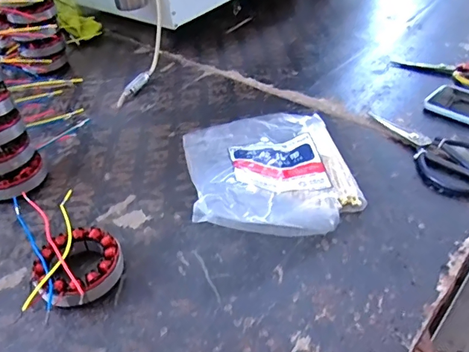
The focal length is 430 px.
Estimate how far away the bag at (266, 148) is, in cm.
55.1
